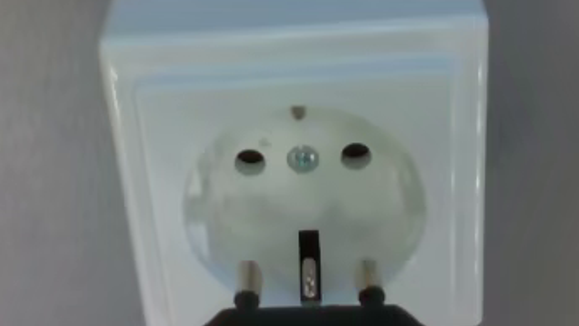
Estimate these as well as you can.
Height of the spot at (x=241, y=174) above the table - 3.4 centimeters
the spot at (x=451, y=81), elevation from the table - 4.7 centimeters
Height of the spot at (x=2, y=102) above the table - 0.0 centimeters
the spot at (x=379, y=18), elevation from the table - 4.5 centimeters
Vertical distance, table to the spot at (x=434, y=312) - 4.8 centimeters
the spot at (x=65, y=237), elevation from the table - 0.0 centimeters
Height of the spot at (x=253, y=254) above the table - 4.1 centimeters
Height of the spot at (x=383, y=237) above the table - 4.1 centimeters
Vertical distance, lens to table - 18.6 centimeters
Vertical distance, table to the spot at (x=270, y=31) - 4.7 centimeters
